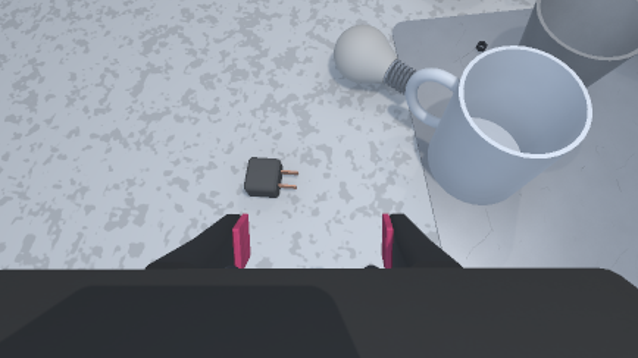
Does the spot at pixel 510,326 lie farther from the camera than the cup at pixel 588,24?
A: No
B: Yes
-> A
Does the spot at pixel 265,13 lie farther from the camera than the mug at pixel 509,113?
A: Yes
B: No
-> A
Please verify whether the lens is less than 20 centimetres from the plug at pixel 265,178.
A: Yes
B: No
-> B
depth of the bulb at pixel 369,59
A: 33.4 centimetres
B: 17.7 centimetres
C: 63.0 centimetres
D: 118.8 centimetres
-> A
